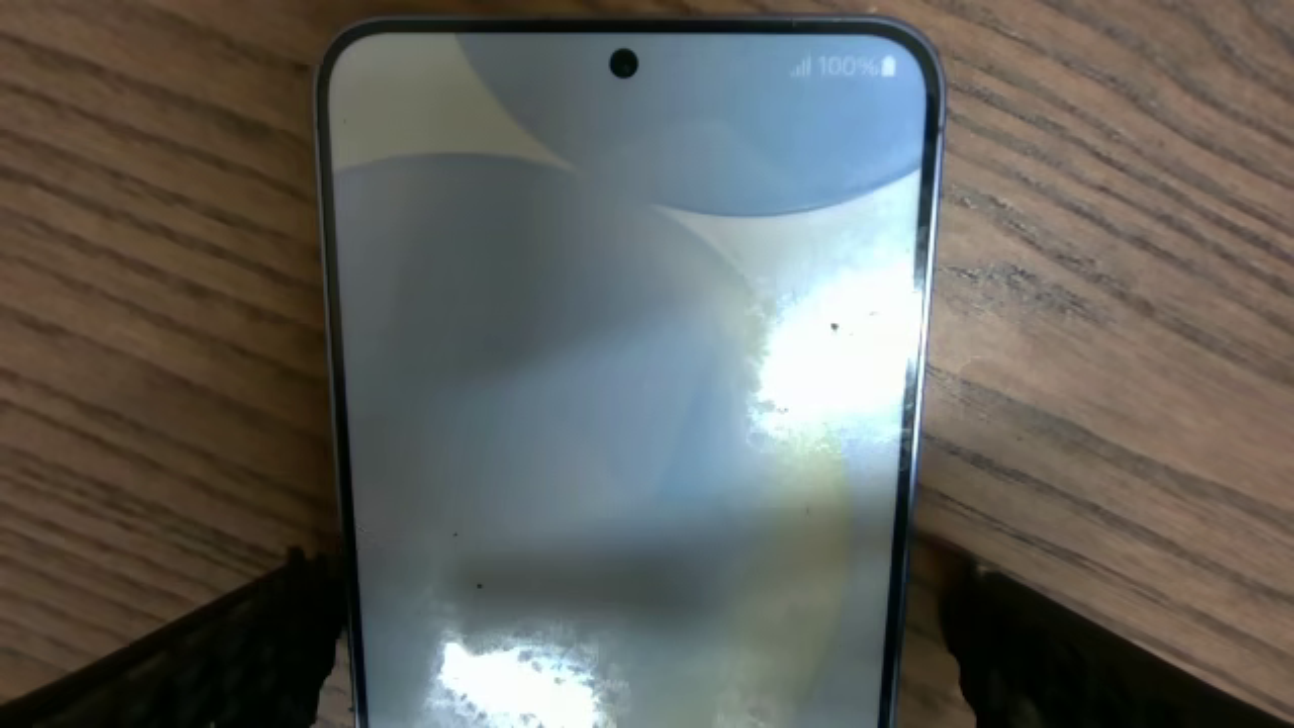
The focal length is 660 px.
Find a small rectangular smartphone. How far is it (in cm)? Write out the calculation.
Position in the image: (627, 193)
Edges: (332, 373), (920, 373)
Size in pixels = 920 − 332 = 588 px
Actual size ≈ 7.4 cm
Distance from the camera = focal length × actual size / size in pixels = 660 × 7.4 / 588 = 8.3 cm
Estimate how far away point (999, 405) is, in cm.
9.3
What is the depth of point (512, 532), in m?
0.086
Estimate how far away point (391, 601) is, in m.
0.088
